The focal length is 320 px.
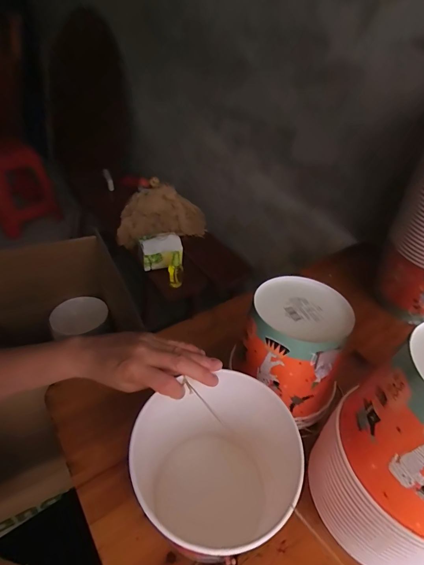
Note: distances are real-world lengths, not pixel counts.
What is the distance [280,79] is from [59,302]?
1.119 metres

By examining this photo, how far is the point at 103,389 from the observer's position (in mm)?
479

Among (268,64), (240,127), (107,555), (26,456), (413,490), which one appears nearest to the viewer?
(413,490)

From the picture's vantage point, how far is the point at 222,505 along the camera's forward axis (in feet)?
1.227

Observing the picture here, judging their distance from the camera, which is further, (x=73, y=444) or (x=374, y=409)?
(x=73, y=444)

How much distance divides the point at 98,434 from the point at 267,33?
1.288 m

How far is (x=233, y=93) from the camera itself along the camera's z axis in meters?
1.235

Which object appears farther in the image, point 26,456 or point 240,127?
point 240,127

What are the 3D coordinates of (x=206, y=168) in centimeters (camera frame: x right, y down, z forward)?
(-2.8, -56.0, 155.2)

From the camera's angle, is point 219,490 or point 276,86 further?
point 276,86

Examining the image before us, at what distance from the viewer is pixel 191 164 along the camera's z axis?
153.1cm

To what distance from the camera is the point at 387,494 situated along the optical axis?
0.283m

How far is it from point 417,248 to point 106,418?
578 millimetres

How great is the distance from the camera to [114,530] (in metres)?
0.349

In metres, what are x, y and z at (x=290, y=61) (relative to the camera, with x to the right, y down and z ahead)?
(0.287, -0.812, 1.156)

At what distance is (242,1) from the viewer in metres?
0.970

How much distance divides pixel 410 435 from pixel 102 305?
2.859 feet

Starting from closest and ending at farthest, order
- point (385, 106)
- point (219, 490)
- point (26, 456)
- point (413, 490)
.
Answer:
point (413, 490)
point (219, 490)
point (26, 456)
point (385, 106)

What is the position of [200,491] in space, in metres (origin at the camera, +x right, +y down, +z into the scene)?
(-0.014, 0.255, 0.384)

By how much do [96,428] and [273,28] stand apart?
51.03 inches

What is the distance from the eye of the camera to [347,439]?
1.061 feet

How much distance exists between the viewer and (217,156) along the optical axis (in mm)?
1477

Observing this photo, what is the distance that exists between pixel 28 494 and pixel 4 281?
494 millimetres
